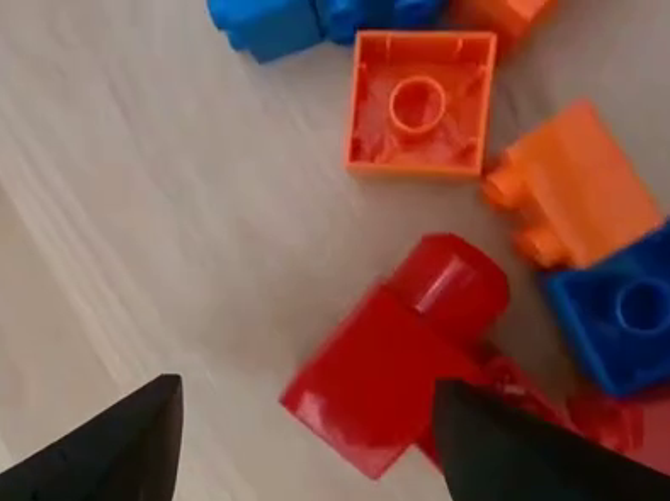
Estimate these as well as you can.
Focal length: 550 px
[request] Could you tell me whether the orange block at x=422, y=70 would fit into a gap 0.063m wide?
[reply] Yes.
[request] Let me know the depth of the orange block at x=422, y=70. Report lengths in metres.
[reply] 0.137
